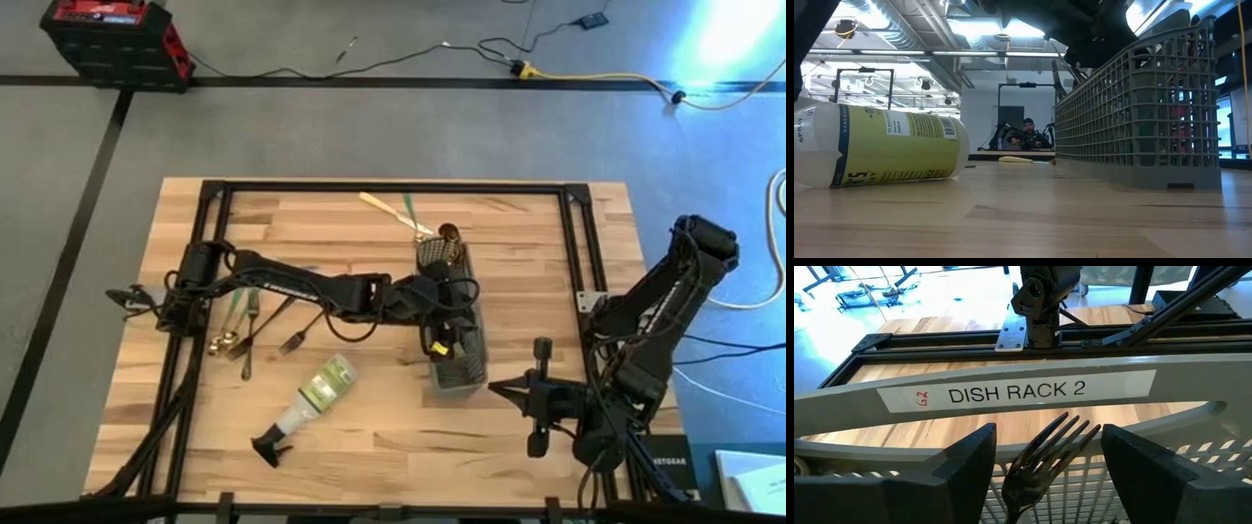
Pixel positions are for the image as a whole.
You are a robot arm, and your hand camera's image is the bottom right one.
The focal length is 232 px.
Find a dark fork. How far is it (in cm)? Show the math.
Position in the image: (1044, 454)
Edges: (1024, 449), (1056, 477)
Size in the image = sqrt((1056 - 1024)**2 + (477 - 449)**2) = 43 px
Physical size ~ 2.2 cm
Depth = focal length * physical size / size in the image = 232 * 2.2 / 43 = 11.9 cm
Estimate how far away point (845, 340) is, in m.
2.071
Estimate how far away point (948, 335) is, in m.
0.462
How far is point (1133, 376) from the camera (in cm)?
8.7
